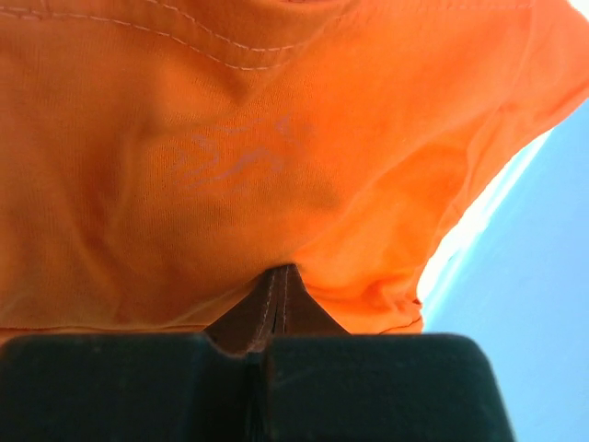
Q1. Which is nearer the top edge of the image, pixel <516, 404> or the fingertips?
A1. the fingertips

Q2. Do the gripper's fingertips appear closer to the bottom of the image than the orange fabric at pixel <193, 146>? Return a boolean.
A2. true

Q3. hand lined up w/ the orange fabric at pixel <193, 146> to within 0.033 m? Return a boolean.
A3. false

